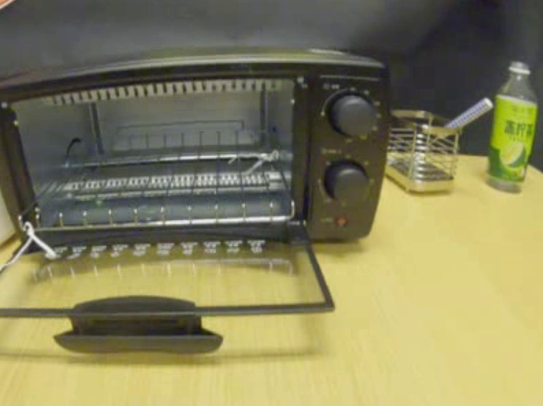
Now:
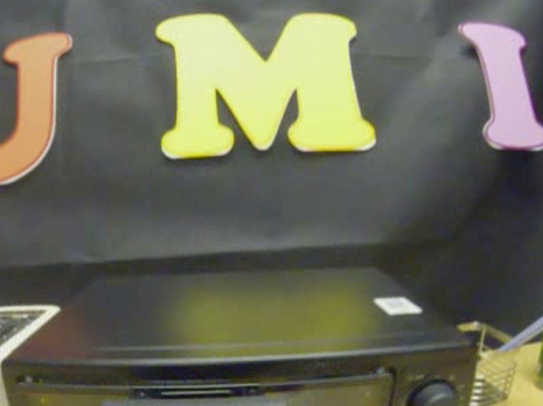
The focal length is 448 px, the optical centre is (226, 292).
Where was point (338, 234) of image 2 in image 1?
[296, 44]
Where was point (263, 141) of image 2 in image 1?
out of view
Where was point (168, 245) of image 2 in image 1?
[138, 52]
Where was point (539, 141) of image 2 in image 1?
out of view
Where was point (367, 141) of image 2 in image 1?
out of view
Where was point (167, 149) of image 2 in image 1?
out of view
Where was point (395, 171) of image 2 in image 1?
out of view
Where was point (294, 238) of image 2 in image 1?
[255, 46]
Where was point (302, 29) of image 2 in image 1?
out of view
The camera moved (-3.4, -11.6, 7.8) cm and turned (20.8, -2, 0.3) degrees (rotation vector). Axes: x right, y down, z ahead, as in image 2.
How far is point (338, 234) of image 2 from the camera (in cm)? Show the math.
In image 1: (296, 44)
Lens distortion: too large to triangulate
Estimated depth ≈ 67.3 cm
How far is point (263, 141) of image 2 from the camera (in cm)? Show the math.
In image 1: out of view, so can't triangulate
Estimated depth ≈ 66.1 cm
